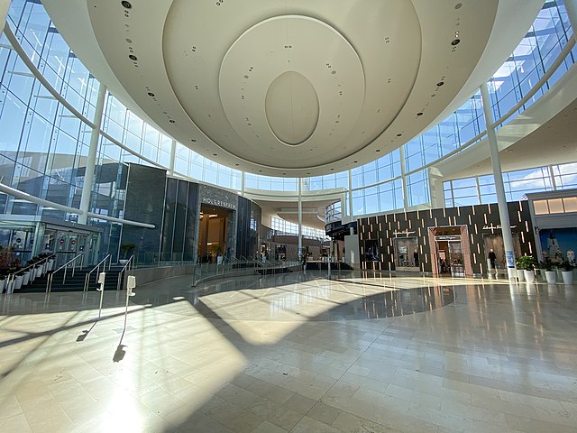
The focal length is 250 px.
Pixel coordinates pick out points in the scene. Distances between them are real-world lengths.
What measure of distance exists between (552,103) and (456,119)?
1021cm

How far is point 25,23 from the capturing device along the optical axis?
11.6m

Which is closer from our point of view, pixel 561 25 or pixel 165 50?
pixel 165 50

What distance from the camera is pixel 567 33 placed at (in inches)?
448

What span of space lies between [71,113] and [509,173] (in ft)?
108

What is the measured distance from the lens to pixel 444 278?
16.0m

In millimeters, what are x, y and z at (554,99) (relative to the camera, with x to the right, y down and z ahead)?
(11789, -5184, 11148)

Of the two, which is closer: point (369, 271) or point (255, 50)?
point (255, 50)

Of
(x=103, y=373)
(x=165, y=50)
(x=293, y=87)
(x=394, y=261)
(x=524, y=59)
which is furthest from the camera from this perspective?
(x=394, y=261)

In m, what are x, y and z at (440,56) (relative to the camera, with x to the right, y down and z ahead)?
(5.09, -5.36, 8.41)

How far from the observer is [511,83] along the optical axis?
1522 cm

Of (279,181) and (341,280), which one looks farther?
(279,181)

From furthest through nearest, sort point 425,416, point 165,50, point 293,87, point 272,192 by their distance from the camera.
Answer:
point 272,192
point 293,87
point 165,50
point 425,416

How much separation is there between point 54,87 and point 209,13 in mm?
11994

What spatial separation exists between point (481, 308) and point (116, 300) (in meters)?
10.7

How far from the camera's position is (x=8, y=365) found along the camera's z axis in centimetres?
322

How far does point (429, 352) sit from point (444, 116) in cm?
1998

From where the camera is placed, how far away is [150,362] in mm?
3365

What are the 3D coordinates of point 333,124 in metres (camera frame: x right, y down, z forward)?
(2.28, -4.67, 12.80)

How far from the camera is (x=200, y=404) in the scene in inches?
94.2

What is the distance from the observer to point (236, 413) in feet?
7.39

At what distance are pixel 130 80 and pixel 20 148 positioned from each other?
23.4 ft

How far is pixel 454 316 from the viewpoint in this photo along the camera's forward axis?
5.94 meters
